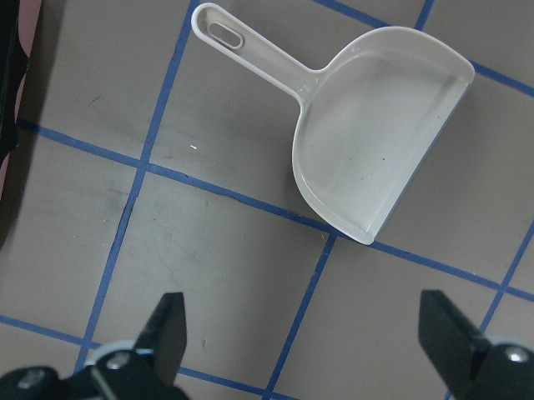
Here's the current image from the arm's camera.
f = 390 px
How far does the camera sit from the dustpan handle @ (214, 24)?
approximately 14.4 inches
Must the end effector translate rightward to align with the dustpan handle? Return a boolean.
false
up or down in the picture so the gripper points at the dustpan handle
up
